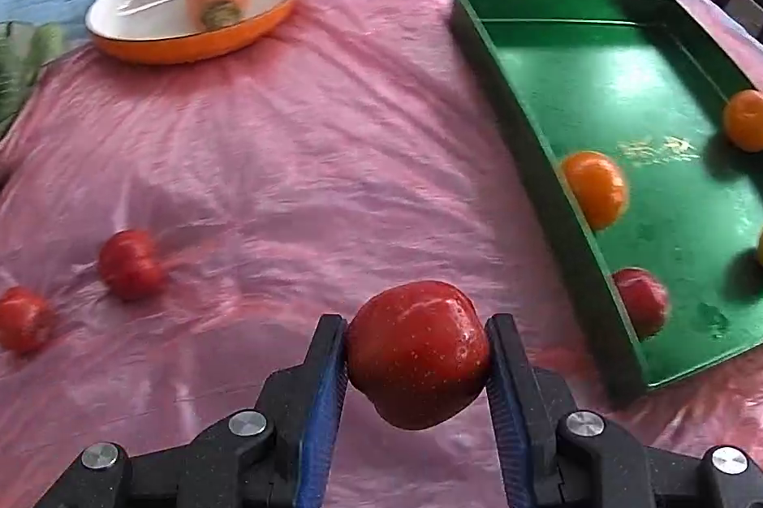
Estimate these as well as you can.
Q: How much is the width of the red fruit near column 415, row 343?
A: Roughly 31 millimetres.
Q: In terms of depth, which comes first from the camera: the red fruit near column 415, row 343 or the orange near column 596, row 182?
A: The red fruit.
Q: Estimate the distance that separates the red fruit near column 415, row 343 and the orange near column 596, row 182.
A: Roughly 170 millimetres.
